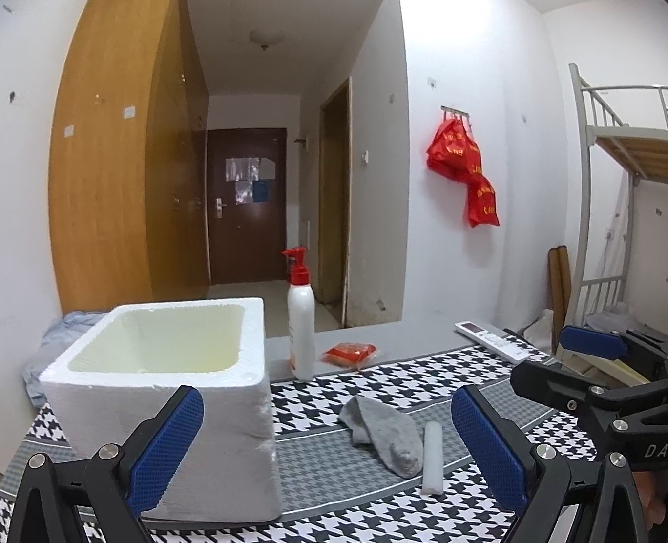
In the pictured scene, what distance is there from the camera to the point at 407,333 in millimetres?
614

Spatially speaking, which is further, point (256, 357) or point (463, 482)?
point (463, 482)

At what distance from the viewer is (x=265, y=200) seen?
3754mm

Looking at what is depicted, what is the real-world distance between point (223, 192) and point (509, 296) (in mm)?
3345

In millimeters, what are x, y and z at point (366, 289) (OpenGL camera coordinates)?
(221, -122, -2003)

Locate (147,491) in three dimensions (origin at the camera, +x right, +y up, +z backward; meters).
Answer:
(-0.053, -0.060, -0.055)

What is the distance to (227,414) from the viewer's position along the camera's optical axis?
16.1 cm

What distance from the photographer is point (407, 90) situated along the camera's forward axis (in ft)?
4.368

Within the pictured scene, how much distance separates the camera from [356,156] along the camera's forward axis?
6.636 feet

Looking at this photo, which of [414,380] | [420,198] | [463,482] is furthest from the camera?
[420,198]

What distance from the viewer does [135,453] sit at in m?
0.059

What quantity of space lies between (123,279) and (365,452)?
138.7 centimetres

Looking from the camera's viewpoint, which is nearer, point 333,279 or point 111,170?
point 111,170

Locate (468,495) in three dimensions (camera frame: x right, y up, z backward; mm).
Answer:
(137, -219, -216)

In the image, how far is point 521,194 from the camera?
5.508 ft

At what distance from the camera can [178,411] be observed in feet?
0.274

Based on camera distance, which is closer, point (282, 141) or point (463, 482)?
point (463, 482)

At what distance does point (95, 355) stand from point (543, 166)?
2.461 m

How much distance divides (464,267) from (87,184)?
2.048m

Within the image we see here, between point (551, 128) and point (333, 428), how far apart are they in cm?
254.3

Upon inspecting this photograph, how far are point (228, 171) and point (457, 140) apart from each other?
2.993 meters

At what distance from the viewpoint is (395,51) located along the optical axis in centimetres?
135.8

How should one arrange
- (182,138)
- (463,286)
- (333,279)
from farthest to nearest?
(333,279) → (182,138) → (463,286)
